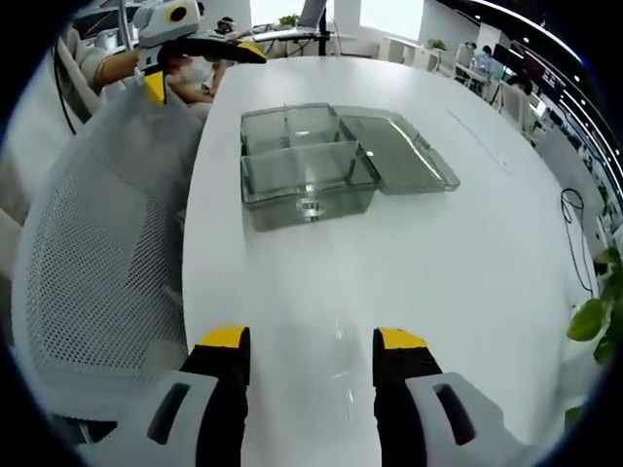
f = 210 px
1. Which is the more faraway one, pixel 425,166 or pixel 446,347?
Pixel 425,166
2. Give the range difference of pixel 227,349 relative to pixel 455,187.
-107 mm
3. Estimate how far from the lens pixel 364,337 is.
143 mm
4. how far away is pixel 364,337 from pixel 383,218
115 mm
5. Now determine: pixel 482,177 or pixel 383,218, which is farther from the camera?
Pixel 482,177
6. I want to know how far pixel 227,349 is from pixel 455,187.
248 mm
